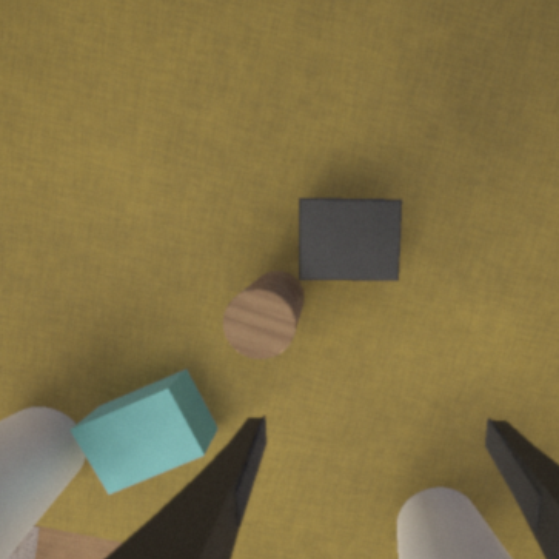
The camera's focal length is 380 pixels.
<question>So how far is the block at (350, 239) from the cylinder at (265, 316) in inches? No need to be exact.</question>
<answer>~2 inches.</answer>
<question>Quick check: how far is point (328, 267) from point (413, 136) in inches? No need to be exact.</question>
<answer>~3 inches.</answer>
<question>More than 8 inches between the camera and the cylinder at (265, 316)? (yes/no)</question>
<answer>No.</answer>
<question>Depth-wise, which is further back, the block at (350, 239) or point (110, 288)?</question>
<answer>Point (110, 288).</answer>
